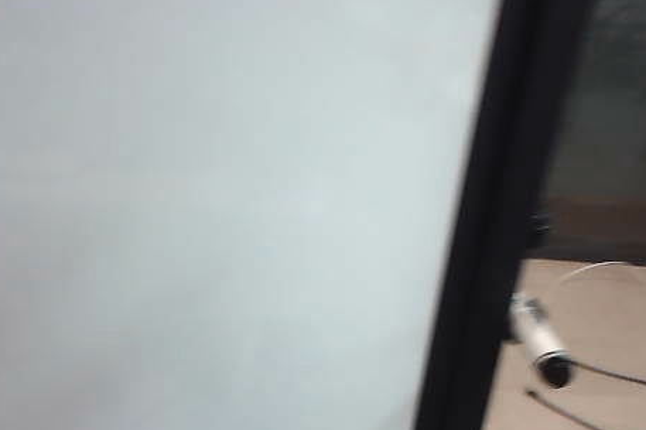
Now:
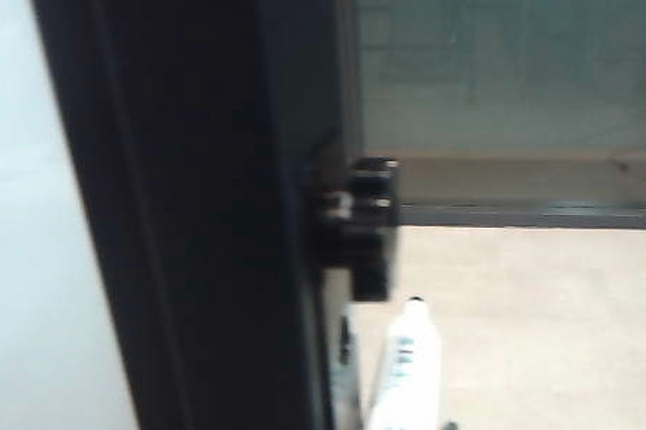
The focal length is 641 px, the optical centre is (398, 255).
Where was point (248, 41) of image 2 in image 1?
[536, 177]
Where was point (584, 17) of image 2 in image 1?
hidden
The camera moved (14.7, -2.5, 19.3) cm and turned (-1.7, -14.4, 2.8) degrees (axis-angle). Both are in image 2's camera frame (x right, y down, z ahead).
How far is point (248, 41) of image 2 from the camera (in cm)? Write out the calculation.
Match in image 1: (536, 177)
Lens distortion: small
Corrected for the turn = (536, 177) rotated by (1.7, 14.4, -2.8) degrees = (714, 138)
Disparity in x = 714 − 248 = 466 px
Pixels from centre = 714 − 398 = 316 px
Depth = (focal length × move right − pixels from centre × move ahead) ÷ disparity = (641 × 14.7 − 316 × 19.3) ÷ 466 = (9422.7 − 6098.8) ÷ 466 = 3323.9 ÷ 466 = 7.1 cm
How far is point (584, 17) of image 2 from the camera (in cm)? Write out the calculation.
Match in image 1: hidden, so can't triangulate
Estimated depth ≈ 187.5 cm
